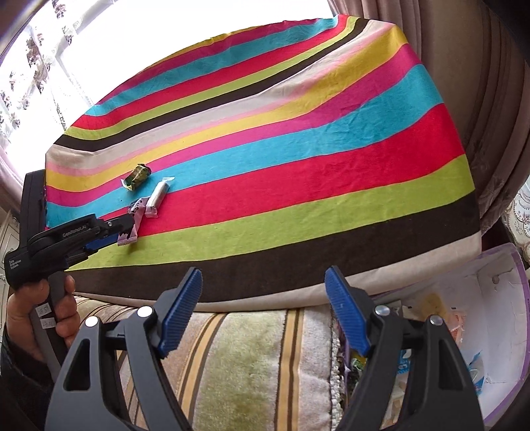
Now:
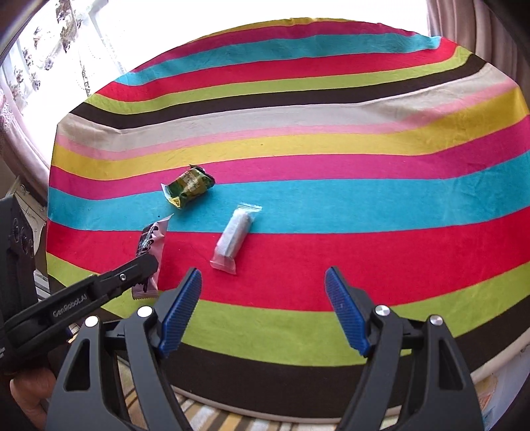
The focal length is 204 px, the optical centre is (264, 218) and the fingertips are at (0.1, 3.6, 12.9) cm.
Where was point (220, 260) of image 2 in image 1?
[148, 210]
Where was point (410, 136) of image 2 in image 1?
[292, 105]
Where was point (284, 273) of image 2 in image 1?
[182, 209]
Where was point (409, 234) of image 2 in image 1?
[268, 170]
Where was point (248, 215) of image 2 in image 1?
[165, 182]
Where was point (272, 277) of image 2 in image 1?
[176, 213]
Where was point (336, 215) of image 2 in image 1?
[216, 170]
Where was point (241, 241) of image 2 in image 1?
[161, 198]
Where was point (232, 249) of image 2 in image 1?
[155, 202]
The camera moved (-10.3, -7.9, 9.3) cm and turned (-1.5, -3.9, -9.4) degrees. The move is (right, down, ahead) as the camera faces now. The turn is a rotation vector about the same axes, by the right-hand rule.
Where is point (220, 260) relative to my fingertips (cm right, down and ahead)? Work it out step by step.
Match in image 1: (148, 210)
Lens distortion: too large to triangulate
Depth by eye ≈ 17.1 cm
Right of the camera ≈ -3.8 cm
Down from the camera ≈ 3.7 cm
Offset = (right, down, depth) - fingertips = (-3.8, 3.7, 17.1) - (0.1, 3.6, 12.9) = (-3.9, 0.1, 4.2) cm
Would the fingertips close on that exact spot? no
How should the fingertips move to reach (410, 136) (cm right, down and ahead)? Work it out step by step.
Match in image 1: (292, 105)
Lens distortion: too large to triangulate
Depth by eye ≈ 21.3 cm
Right of the camera ≈ 20.5 cm
Down from the camera ≈ -11.5 cm
Offset = (right, down, depth) - fingertips = (20.5, -11.5, 21.3) - (0.1, 3.6, 12.9) = (20.4, -15.1, 8.4) cm
Would the fingertips close on that exact spot? no
